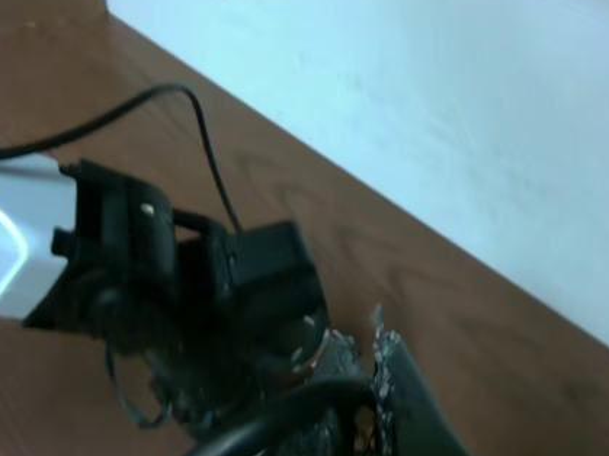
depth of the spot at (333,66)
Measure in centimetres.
62.3 cm

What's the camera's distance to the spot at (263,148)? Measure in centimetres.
73.9 cm

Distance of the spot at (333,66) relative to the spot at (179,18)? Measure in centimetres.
34.0 cm

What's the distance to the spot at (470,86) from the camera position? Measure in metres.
0.498 m

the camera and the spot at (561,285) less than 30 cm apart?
No

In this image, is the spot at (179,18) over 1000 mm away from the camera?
No

